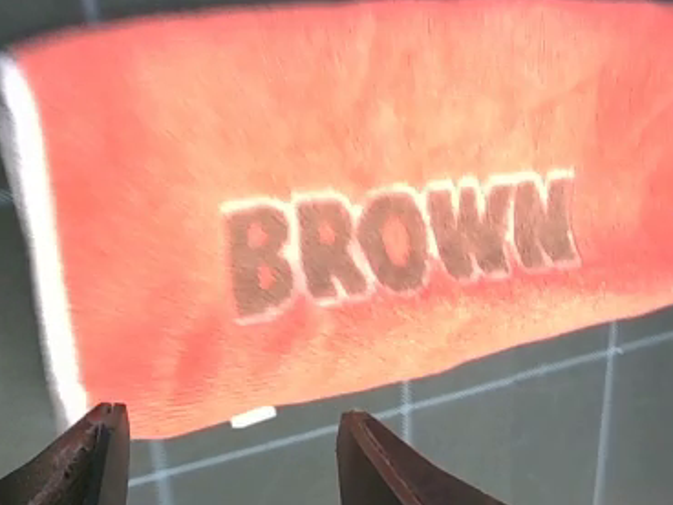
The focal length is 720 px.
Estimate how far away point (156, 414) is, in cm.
22.0
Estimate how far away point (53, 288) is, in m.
0.202
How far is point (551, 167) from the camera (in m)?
0.266
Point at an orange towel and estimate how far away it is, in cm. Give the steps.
Pixel: (313, 200)
Edge pixels: (353, 2), (430, 373)
Apparent size = √((430 − 353)² + (373 − 2)²) = 379 px
Physical size ≈ 12.7 cm
Depth = focal length × physical size ÷ apparent size = 720 × 12.7 ÷ 379 = 24.1 cm
